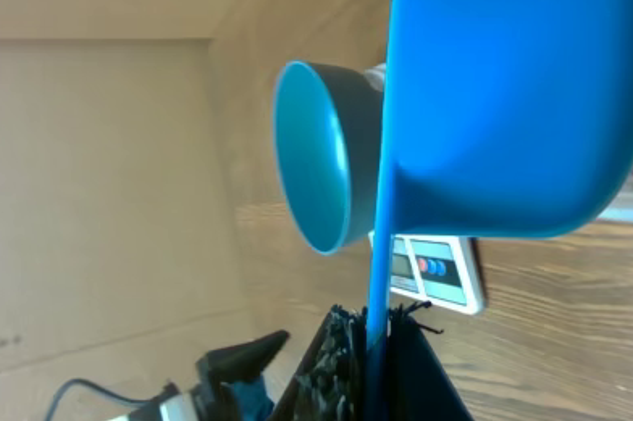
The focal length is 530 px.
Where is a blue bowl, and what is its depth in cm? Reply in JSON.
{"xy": [326, 212], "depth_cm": 50.1}
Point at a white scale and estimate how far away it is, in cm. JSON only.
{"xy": [433, 276], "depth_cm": 45.8}
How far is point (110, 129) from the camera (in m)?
1.044
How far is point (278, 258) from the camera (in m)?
0.924
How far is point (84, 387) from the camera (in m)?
1.017
